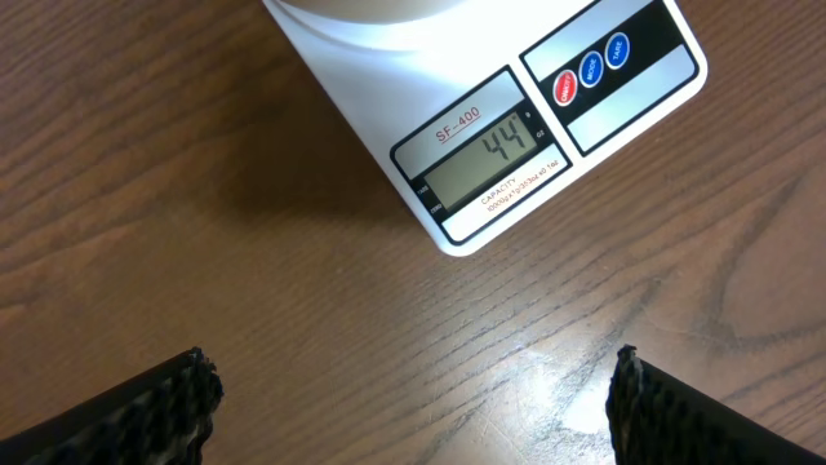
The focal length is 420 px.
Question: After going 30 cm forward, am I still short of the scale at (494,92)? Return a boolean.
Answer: false

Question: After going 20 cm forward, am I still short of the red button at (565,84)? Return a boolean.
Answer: false

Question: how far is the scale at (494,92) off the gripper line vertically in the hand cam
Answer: 4.6 cm up

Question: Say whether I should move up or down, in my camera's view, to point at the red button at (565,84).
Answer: up

